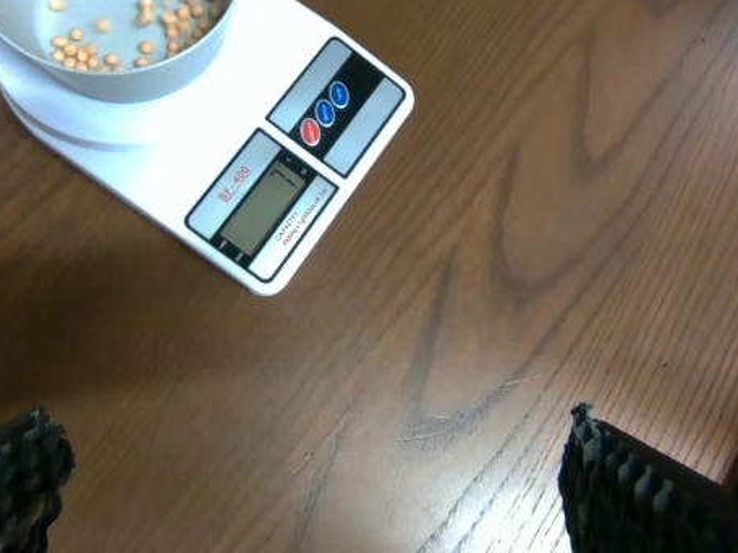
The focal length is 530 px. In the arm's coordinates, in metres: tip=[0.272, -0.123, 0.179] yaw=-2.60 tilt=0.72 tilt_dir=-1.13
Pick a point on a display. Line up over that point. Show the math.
Display: pixel (248, 227)
Where the gripper would land: (287, 418)
Offset right in the image ≈ -0.023 m
Offset up in the image ≈ 0.096 m
Image right, in the arm's axes = (cos(yaw), sin(yaw)) = (cos(-2.60), sin(-2.60)) = (-0.857, -0.516)
Image up, in the arm's axes = (-sin(yaw), cos(yaw)) = (0.516, -0.857)
Move = offset right · image right + offset up · image up = -0.023 · (-0.857, -0.516) + 0.096 · (0.516, -0.857) = (0.069, -0.070) m
Goal = tip + move = (0.272, -0.123) + (0.069, -0.070) = (0.341, -0.193) m
Distance to move = √(0.069² + (-0.070)²) = 0.098 m
Lined up before moving (within 0.02 m)? 0.098 ≥ 0.02, so no
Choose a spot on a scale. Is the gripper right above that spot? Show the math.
Scale: pixel (238, 157)
Where the gripper would land: (287, 418)
Offset right in the image ≈ -0.030 m
Offset up in the image ≈ 0.133 m
Image right, in the arm's axes = (cos(yaw), sin(yaw)) = (cos(-2.60), sin(-2.60)) = (-0.857, -0.516)
Image up, in the arm's axes = (-sin(yaw), cos(yaw)) = (0.516, -0.857)
Move = offset right · image right + offset up · image up = -0.030 · (-0.857, -0.516) + 0.133 · (0.516, -0.857) = (0.094, -0.099) m
Goal = tip + move = (0.272, -0.123) + (0.094, -0.099) = (0.366, -0.222) m
Distance to move = √(0.094² + (-0.099)²) = 0.137 m
Lined up (within 0.02 m)? 0.137 ≥ 0.02, so no
